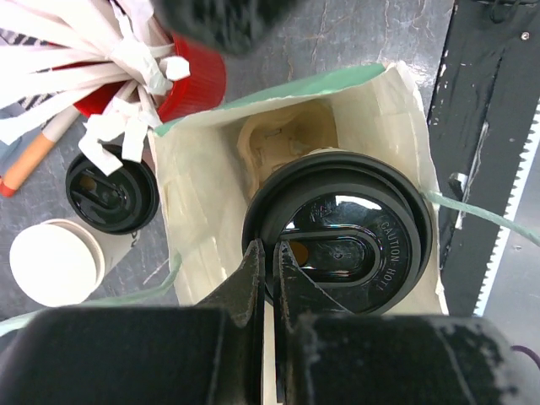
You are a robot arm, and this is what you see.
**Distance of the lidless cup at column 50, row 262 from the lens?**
32 centimetres or so.

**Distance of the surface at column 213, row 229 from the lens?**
22 centimetres or so.

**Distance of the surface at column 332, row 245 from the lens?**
15 centimetres or so.

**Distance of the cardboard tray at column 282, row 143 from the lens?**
35 centimetres or so.

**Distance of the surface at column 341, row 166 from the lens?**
14 centimetres or so.

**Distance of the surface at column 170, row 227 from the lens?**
17 centimetres or so.

